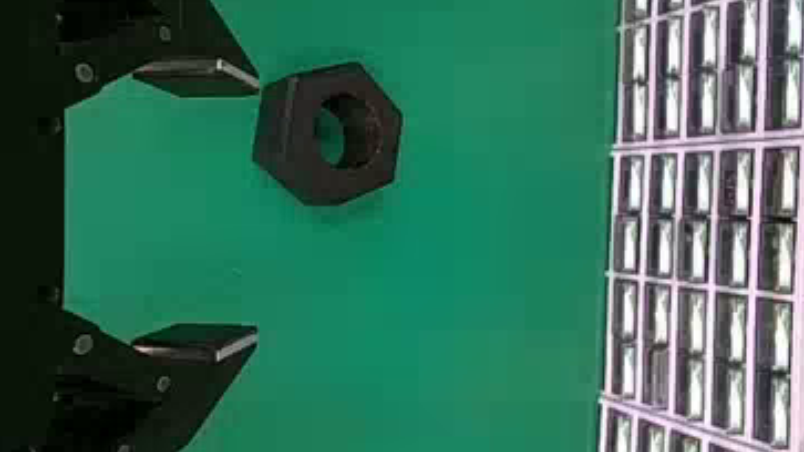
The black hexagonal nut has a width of 10 centimeters.
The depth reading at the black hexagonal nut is 30 centimeters.
